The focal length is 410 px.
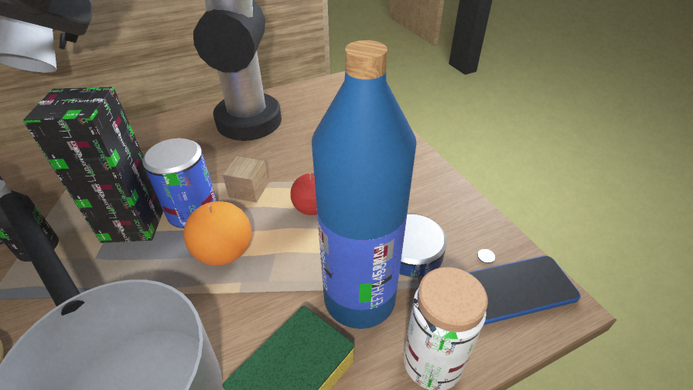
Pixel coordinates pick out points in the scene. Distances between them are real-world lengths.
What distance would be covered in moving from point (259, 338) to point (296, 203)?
19.0cm

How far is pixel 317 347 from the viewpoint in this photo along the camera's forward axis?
41.9cm

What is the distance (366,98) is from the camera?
29.9 cm

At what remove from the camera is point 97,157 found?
47.1 cm

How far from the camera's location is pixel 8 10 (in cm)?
55.5

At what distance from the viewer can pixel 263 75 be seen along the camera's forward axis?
1.05 metres

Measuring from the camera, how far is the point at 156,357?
447 millimetres

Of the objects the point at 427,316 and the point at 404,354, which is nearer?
the point at 427,316

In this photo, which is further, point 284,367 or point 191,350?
point 191,350

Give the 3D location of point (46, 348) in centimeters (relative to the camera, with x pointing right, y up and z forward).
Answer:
(-28.5, -14.6, 39.2)

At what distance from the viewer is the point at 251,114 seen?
29.14 inches

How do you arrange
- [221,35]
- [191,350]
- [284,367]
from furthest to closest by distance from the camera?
[221,35]
[191,350]
[284,367]

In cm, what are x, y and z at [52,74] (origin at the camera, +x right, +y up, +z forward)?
(-60.3, 24.7, 84.5)

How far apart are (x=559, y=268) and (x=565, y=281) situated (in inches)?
0.74

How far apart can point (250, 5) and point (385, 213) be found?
1.498 ft

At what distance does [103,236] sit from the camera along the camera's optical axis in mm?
560

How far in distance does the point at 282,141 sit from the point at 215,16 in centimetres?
23.0

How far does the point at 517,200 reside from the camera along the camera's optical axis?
1.62 meters

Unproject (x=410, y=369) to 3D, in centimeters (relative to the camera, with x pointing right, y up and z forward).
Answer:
(6.5, -17.8, 42.0)

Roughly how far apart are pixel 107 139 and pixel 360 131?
12.77 inches

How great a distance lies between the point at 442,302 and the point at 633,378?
43.54 inches

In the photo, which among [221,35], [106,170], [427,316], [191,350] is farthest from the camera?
[221,35]

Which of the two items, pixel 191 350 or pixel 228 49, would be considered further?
pixel 228 49
